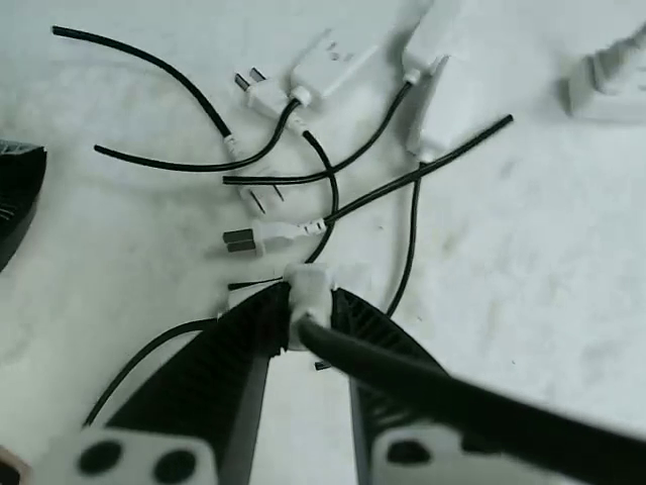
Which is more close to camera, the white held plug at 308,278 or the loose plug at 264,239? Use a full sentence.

In the depth comparison of the white held plug at 308,278 and the loose plug at 264,239, the closer one is the white held plug.

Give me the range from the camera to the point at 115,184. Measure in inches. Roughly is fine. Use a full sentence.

The distance between the camera and the point at 115,184 comes out to 11 inches.

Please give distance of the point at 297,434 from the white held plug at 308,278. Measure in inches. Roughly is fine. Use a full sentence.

The actual distance between the point at 297,434 and the white held plug at 308,278 is close to 5 inches.

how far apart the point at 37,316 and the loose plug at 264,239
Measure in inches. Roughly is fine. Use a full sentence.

In the real scene, the point at 37,316 and the loose plug at 264,239 are separated by 5 inches, point to point.

